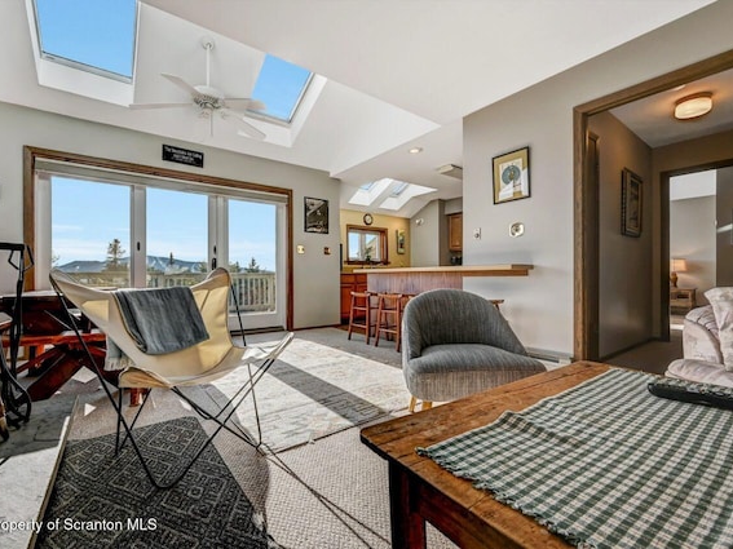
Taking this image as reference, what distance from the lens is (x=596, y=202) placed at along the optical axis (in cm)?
338

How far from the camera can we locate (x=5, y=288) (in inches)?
126

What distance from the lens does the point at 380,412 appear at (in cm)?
219

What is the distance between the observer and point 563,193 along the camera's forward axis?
10.0 feet

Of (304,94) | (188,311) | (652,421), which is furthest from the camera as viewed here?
(304,94)

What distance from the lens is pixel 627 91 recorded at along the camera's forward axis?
8.92ft

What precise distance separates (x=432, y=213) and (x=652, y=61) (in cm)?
522

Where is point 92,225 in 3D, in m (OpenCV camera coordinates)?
(-3.07, -0.55, 3.74)

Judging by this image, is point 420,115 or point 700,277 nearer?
point 420,115

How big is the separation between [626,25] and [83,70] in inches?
188

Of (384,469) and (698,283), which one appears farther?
(698,283)

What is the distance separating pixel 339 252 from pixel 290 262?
3.15 feet

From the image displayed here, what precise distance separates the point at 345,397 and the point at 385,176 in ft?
13.8

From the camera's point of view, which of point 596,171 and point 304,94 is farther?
point 304,94

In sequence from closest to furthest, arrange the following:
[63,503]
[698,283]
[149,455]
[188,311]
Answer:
[63,503]
[149,455]
[188,311]
[698,283]

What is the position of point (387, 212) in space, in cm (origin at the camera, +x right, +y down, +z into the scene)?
(43, -137, 773)

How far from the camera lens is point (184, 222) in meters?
4.40

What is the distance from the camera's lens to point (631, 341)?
13.2 ft

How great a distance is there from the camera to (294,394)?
98.4 inches

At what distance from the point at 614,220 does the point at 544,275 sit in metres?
1.25

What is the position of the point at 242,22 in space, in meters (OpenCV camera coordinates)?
(-0.87, -1.75, 2.38)

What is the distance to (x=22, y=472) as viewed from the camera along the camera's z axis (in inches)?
48.4

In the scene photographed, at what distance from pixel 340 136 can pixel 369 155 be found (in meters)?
0.51
